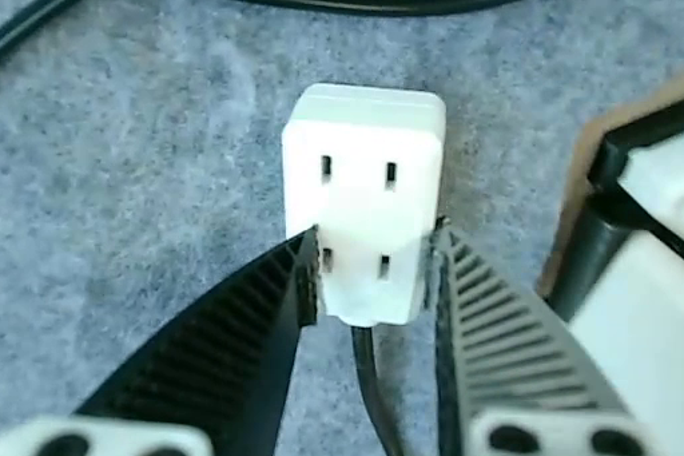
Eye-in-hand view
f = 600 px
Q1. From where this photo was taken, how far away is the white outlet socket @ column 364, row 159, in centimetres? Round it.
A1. 13cm

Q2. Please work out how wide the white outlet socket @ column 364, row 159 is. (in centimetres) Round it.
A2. 3cm

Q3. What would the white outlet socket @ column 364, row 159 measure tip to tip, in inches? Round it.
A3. 2in

